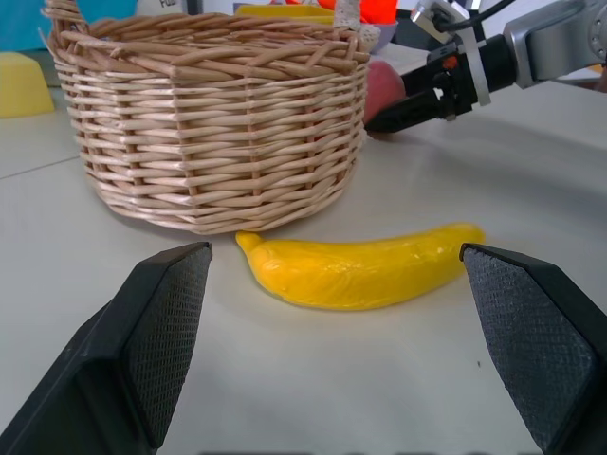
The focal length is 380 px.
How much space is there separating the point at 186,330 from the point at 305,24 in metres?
0.29

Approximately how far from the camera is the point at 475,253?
0.311 feet

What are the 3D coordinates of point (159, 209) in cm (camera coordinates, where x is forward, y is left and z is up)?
(21.1, 8.1, 1.2)

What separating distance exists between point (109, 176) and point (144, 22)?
144mm

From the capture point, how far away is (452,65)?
326 millimetres

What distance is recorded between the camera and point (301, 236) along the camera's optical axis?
0.785 ft

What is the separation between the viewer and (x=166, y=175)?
7.91 inches

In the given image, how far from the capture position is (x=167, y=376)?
0.240 feet

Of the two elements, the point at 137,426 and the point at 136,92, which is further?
the point at 136,92

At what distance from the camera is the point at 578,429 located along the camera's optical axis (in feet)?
0.20

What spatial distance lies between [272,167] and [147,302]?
15.1cm

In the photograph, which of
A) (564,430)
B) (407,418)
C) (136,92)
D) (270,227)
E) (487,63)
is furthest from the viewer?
(487,63)

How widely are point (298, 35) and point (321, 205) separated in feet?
0.52

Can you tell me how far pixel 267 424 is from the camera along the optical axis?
0.14m

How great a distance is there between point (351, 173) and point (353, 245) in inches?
3.56

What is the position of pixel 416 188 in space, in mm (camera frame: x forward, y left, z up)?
(305, -93, 34)

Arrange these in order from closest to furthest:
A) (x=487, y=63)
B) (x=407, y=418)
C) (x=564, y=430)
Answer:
(x=564, y=430) < (x=407, y=418) < (x=487, y=63)

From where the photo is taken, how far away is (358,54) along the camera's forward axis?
0.725 feet

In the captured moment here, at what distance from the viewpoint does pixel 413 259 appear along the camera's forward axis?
0.636ft

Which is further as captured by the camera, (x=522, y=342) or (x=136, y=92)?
(x=136, y=92)

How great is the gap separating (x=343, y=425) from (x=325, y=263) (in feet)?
0.23

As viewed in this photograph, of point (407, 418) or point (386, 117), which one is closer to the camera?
point (407, 418)

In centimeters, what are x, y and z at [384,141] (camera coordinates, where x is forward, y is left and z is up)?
(37.5, -8.1, 8.9)
